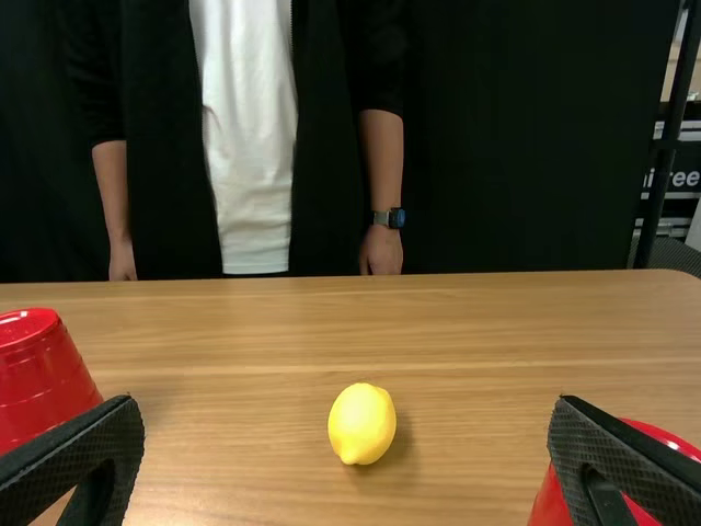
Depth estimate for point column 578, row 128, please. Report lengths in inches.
29.5 in from the camera.
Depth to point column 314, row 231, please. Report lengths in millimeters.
Its depth is about 685 mm.
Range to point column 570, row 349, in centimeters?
44.6 cm, roughly.
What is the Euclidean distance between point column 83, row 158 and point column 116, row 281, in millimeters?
roughly 253 mm
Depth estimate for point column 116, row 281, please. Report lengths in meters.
The camera is 0.731 m from point column 116, row 281.
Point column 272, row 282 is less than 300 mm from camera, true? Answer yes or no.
no
